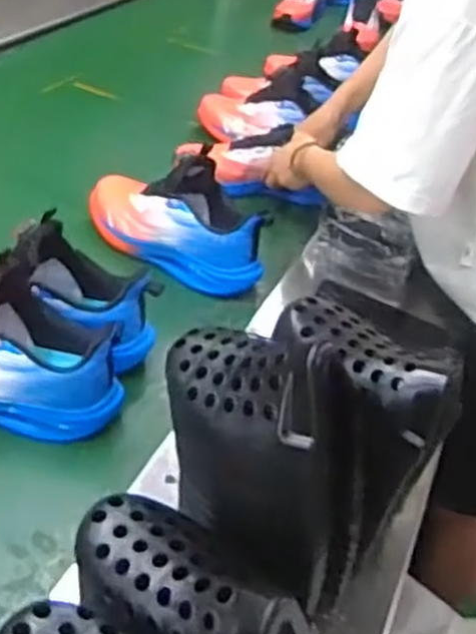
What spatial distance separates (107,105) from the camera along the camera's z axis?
138.5cm

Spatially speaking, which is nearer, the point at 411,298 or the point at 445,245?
the point at 445,245

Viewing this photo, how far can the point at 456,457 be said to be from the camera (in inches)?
58.03

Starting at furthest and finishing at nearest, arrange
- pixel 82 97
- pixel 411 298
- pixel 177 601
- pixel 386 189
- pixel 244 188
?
pixel 82 97, pixel 244 188, pixel 411 298, pixel 386 189, pixel 177 601

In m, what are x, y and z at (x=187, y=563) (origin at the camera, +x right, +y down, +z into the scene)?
(-0.031, 0.148, 0.475)

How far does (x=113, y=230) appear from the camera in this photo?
100.0 centimetres

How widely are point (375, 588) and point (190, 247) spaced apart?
0.462 m

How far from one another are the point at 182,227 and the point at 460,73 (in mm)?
398

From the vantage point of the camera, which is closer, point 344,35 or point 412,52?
point 412,52

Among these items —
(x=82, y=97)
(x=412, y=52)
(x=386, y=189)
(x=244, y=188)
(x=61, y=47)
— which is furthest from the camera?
(x=61, y=47)

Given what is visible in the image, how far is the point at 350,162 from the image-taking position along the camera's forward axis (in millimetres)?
809

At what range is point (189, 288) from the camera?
97.1 cm

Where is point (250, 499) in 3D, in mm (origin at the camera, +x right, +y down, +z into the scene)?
(7, 124, 536)

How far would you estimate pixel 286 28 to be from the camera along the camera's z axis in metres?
1.886

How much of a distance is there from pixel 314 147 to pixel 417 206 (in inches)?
9.85

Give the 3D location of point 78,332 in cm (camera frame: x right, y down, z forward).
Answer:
(-15.8, 1.4, 73.7)

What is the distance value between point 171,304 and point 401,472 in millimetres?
485

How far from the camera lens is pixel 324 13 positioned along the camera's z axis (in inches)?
78.99

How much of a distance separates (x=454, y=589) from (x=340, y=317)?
2.818 feet

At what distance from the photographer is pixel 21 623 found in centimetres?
43.4

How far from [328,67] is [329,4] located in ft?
2.323

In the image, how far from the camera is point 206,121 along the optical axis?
1.310 meters

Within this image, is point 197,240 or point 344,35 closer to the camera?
point 197,240
